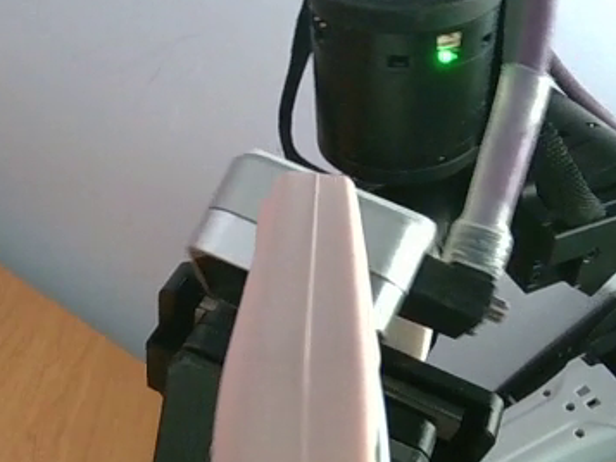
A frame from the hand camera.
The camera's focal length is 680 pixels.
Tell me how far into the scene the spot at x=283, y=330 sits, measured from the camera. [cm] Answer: 7.2 cm
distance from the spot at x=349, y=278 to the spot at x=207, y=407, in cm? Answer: 10.1 cm
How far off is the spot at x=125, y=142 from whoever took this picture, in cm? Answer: 64.9 cm
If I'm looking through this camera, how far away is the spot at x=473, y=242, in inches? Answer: 5.5 in
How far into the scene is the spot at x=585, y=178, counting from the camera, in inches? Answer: 9.9 in
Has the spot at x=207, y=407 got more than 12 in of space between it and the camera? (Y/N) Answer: N
